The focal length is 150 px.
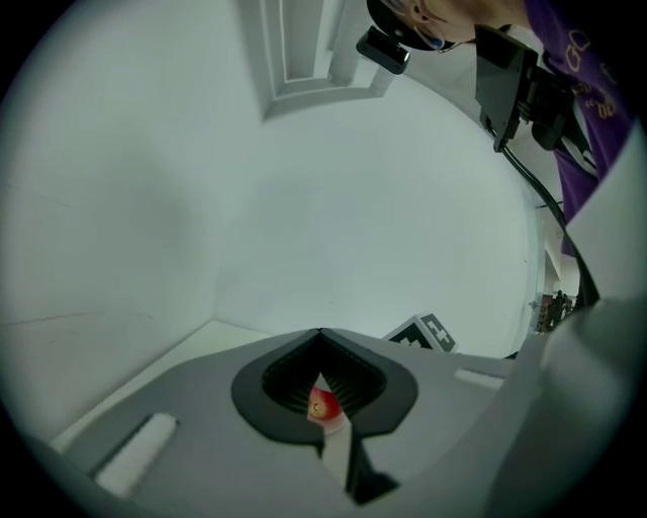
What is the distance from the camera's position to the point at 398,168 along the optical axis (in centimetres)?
54.1

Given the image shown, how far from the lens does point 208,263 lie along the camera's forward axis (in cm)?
42.3

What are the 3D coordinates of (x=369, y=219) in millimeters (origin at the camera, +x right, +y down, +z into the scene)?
(169, -138, 527)

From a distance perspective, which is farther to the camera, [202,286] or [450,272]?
[450,272]

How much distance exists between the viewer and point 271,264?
19.65 inches

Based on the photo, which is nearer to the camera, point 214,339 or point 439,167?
point 214,339

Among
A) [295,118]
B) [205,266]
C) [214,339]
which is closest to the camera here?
[214,339]

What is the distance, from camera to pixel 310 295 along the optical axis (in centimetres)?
50.8

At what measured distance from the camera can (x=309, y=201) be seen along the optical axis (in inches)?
20.15

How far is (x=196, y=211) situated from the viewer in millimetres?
322

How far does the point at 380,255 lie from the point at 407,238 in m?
0.135

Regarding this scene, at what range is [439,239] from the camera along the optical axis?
0.546 metres

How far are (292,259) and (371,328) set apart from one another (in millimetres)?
382

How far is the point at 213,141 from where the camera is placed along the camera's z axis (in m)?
0.297

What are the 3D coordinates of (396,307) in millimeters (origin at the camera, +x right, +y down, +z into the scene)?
(281, 189, 530)

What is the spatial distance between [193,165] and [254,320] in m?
0.499

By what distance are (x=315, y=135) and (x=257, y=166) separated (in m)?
0.266

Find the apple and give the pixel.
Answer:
(324, 407)
